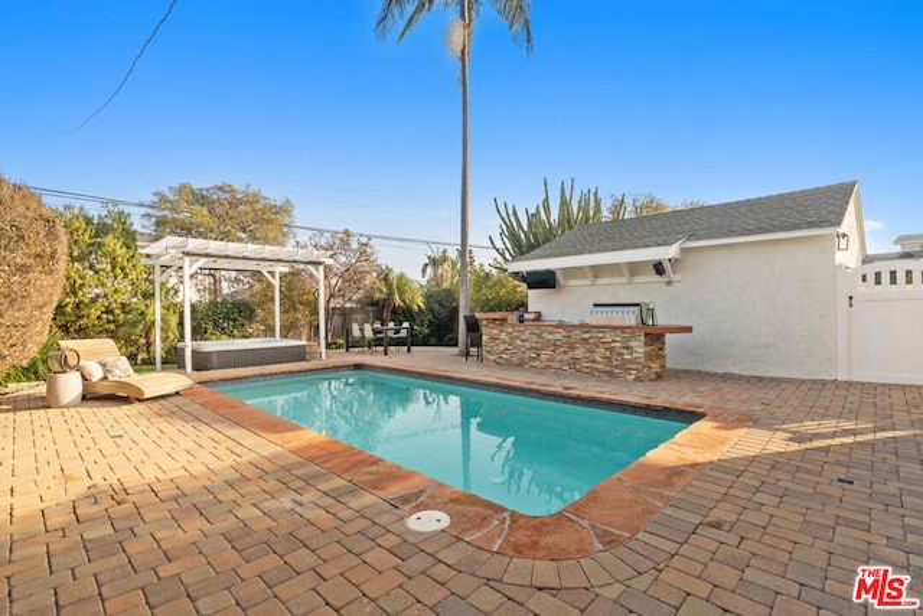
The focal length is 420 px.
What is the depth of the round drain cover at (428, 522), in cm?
269.3
